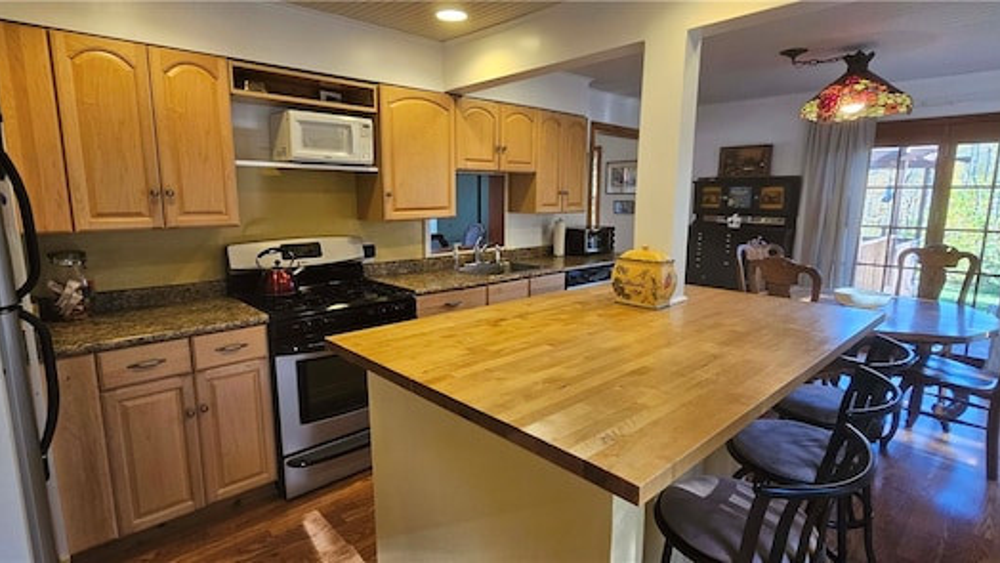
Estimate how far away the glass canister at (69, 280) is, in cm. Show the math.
Edges: (63, 250), (75, 318)
Real size ≈ 28.4 cm
Size in the image = √((75 - 63)² + (318 - 250)²) = 69 px
Focal length ≈ 520 px
Depth = focal length × real size / size in the image = 520 × 28.4 / 69 = 214.0 cm
